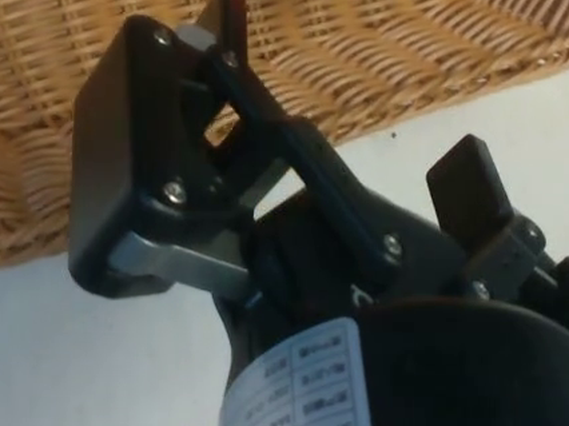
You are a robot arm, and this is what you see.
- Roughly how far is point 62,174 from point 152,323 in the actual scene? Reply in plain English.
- Just about 111 mm.
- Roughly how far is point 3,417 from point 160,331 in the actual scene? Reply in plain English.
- Just about 80 mm.
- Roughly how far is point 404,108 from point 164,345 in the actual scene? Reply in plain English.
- Just about 163 mm.
